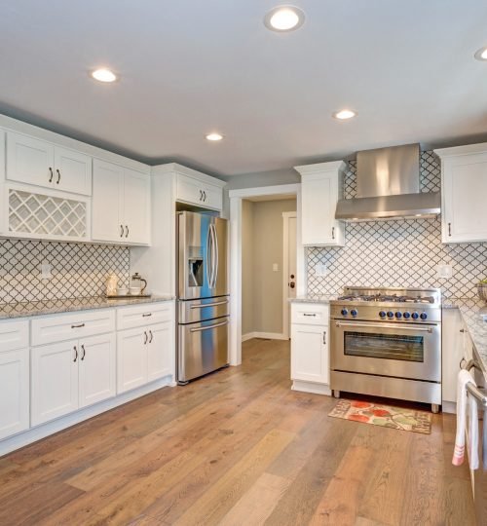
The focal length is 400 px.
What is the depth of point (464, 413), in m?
1.493
